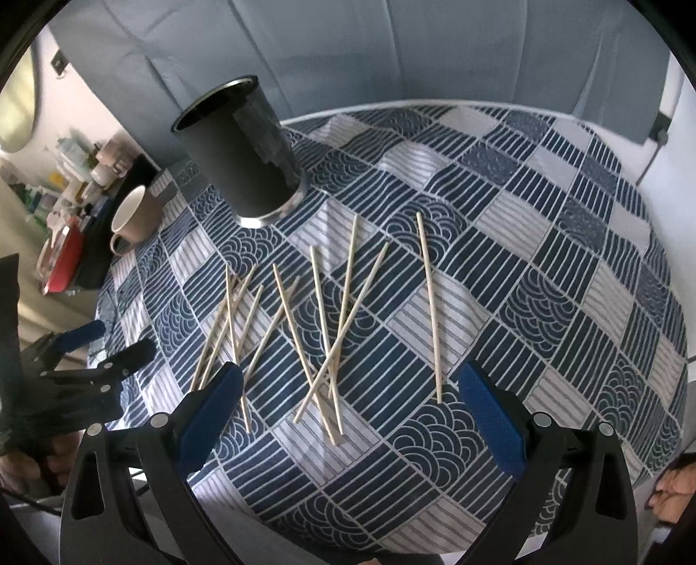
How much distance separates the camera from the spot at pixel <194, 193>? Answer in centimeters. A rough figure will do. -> 40 centimeters
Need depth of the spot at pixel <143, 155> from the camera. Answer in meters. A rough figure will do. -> 0.45 meters
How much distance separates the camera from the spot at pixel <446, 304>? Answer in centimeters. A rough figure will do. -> 23 centimeters
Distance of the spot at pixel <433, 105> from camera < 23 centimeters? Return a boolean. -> false
